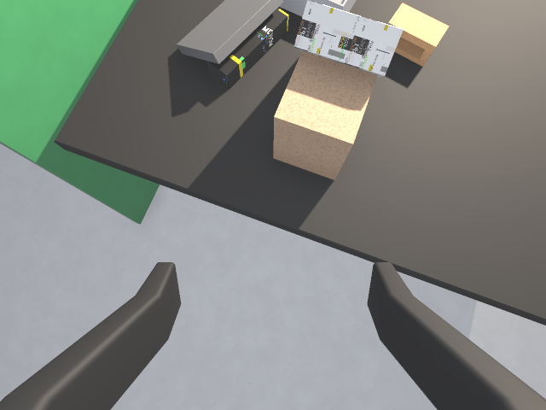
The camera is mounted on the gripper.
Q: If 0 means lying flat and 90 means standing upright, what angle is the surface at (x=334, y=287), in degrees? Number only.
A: 0
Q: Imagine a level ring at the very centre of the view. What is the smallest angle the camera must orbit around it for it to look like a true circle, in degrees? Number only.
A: 16
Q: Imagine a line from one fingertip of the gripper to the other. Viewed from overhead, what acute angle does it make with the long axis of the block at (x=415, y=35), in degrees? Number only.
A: 33
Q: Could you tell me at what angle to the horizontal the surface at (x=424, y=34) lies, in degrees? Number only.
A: 0
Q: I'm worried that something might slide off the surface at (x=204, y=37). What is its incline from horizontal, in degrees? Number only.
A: 29
